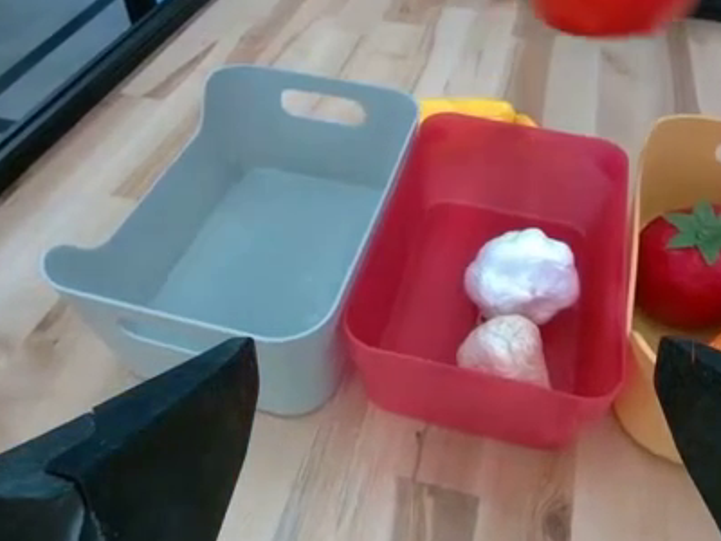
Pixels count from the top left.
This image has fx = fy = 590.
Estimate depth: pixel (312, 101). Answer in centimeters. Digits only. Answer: 42.0
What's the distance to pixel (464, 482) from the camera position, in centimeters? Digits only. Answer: 27.7
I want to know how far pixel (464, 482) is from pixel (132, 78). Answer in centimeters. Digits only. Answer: 43.4
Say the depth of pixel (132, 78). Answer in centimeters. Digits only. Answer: 51.6
